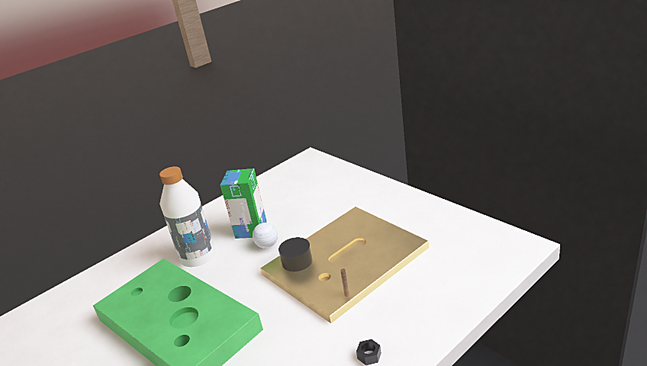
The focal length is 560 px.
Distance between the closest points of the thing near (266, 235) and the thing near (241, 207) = 0.006 m
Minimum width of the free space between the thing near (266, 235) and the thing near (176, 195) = 0.065 m
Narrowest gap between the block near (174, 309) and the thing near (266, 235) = 0.110 m
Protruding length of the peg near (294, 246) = 0.027 m
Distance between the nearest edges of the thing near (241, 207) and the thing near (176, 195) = 0.037 m
